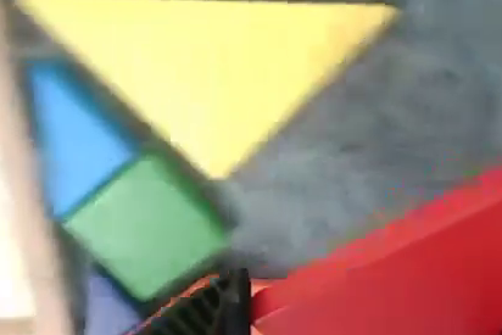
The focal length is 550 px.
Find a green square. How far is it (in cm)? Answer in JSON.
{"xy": [148, 227], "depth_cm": 16.0}
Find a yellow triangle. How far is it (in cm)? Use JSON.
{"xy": [216, 72], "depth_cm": 14.9}
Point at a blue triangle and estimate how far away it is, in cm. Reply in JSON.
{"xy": [83, 145], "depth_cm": 15.1}
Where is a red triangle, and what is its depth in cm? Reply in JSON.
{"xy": [394, 320], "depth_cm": 11.2}
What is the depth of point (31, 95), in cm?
15.2
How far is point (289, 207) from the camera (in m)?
0.17
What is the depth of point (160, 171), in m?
0.15
